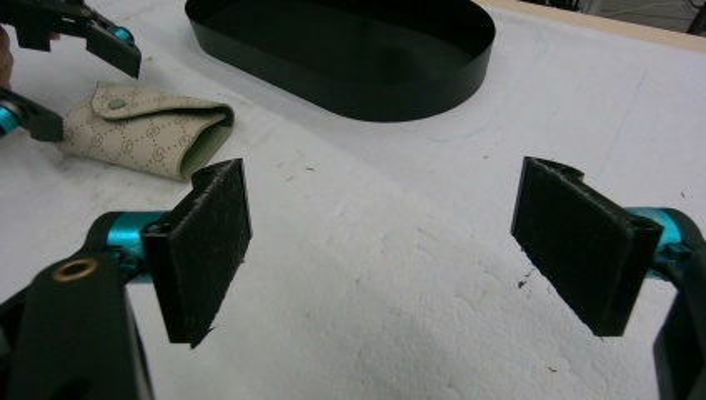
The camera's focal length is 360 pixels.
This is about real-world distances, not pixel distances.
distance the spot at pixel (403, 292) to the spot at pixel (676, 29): 196.9 cm
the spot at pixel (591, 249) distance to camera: 7.9 cm
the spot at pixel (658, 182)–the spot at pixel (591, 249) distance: 16.4 cm
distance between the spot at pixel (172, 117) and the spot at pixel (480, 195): 19.2 cm
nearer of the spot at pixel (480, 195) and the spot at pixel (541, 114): The spot at pixel (480, 195)
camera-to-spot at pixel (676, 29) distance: 146.0 cm
